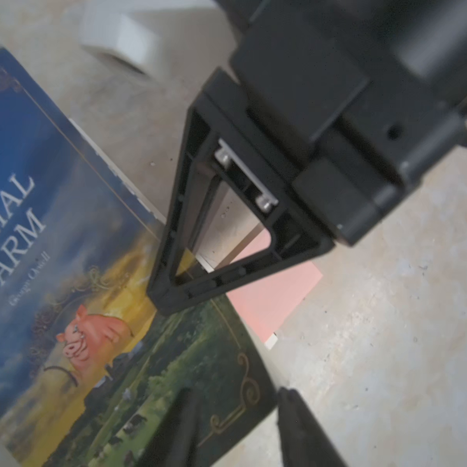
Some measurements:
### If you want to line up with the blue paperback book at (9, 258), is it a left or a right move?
left

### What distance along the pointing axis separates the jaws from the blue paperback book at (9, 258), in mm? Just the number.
55

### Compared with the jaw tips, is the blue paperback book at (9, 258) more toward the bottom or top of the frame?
top

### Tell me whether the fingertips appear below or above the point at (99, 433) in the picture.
above

